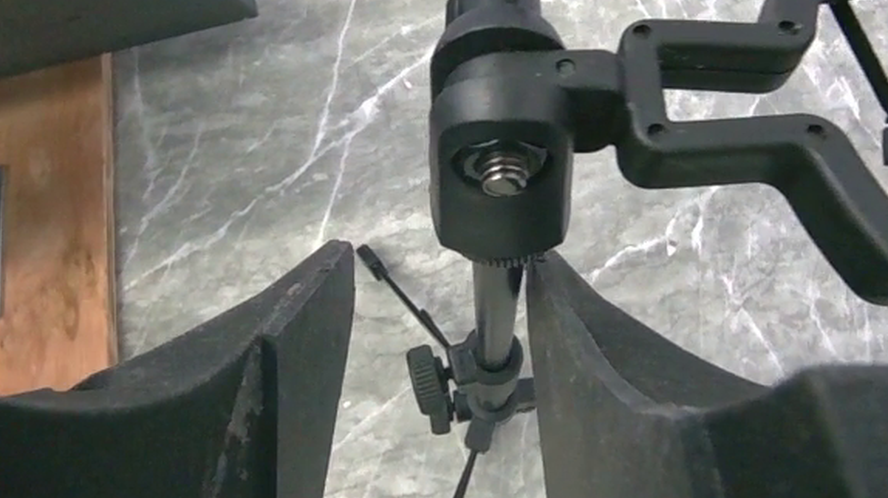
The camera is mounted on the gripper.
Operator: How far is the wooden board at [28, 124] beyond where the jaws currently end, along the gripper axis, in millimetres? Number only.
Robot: 213
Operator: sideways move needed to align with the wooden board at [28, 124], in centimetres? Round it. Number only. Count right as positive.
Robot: -27
